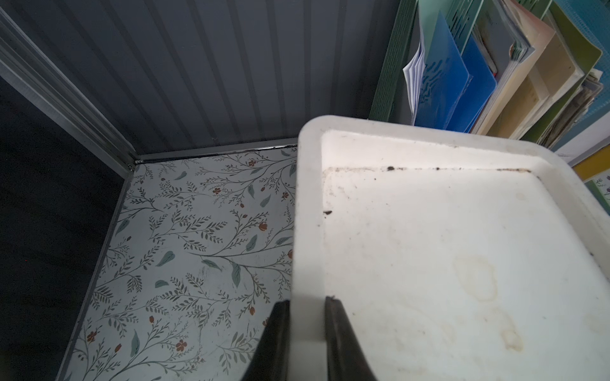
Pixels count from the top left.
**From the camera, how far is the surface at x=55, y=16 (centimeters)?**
About 30.9 centimeters from the camera.

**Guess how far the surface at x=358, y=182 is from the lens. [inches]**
Roughly 5.6 inches.

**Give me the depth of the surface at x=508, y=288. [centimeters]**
11.8 centimeters, roughly.

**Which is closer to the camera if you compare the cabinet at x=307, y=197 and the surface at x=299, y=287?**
The surface at x=299, y=287 sits closer.

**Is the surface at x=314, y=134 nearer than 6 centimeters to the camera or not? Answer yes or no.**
no

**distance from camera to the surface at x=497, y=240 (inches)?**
5.2 inches from the camera.

